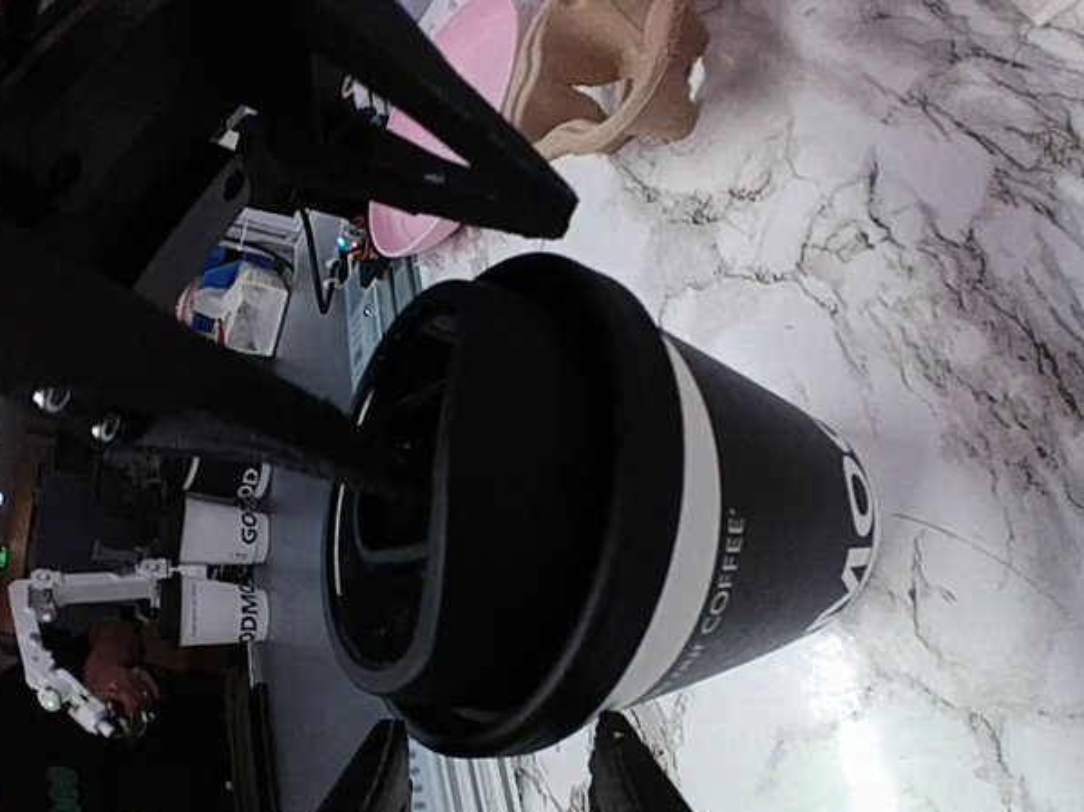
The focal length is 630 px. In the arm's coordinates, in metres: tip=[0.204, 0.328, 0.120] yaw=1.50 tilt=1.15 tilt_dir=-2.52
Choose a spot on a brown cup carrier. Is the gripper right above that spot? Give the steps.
Brown cup carrier: pixel (567, 44)
Spot straight below the gripper: (500, 745)
Gap right in the image ≈ -0.043 m (measured parallel to the ground, though from here the point appears right of the landing spot)
Gap up in the image ≈ 0.270 m
Image right, in the arm's axes = (cos(yaw), sin(yaw)) = (cos(1.50), sin(1.50)) = (0.071, 0.997)
Image up, in the arm's axes = (-sin(yaw), cos(yaw)) = (-0.997, 0.071)
Move = gap right × image right + gap up × image up = -0.043 × (0.071, 0.997) + 0.270 × (-0.997, 0.071) = (-0.272, -0.024) m
Target = tip + move = (0.204, 0.328) + (-0.272, -0.024) = (-0.068, 0.304) m
Distance to move = √((-0.272)² + (-0.024)²) = 0.273 m
Lined up (within 0.02 m)? 0.273 ≥ 0.02, so no
